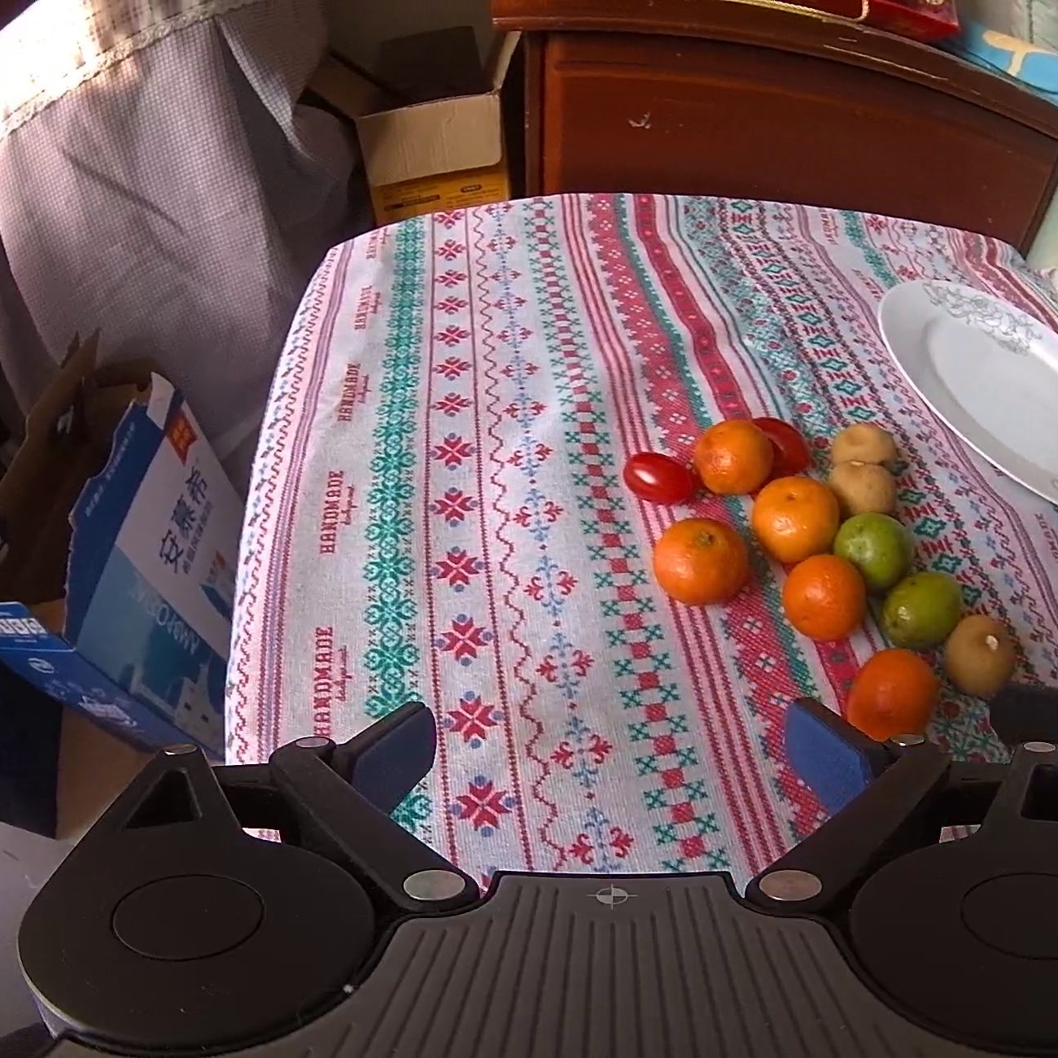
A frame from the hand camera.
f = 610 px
Give me the width of the red tomato located at (651, 475), please. I need it in centimeters. Leave out the unit. 2
Taking depth into account, what's the distance between the green fruit located at (872, 541) and the white plate located at (1017, 391) in centimeters? Leave out the unit. 21
Could you figure out which of the white plate located at (1017, 391) and the red tomato located at (651, 475) is farther away? white plate
depth of the blue carton located at (99, 563)
I need it in centimeters. Leave out the unit. 30
